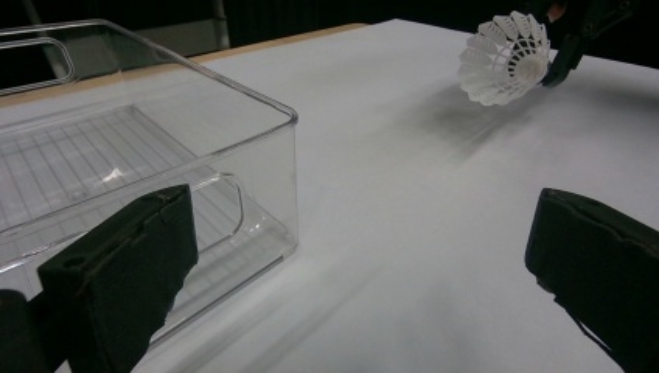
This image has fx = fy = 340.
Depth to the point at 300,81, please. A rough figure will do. approx. 39 cm
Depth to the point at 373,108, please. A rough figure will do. approx. 34 cm
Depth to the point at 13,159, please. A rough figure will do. approx. 25 cm
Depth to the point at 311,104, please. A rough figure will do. approx. 34 cm
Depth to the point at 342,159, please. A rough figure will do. approx. 26 cm
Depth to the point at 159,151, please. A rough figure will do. approx. 26 cm
